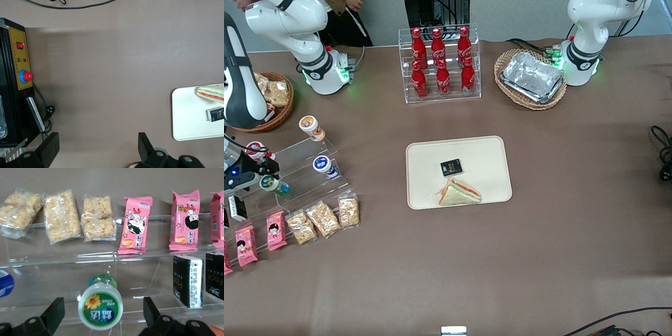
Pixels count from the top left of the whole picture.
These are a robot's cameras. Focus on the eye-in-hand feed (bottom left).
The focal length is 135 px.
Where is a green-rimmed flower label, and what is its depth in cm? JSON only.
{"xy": [101, 306], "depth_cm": 16.3}
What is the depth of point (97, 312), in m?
0.16
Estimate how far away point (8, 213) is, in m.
0.27
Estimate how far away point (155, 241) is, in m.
0.33
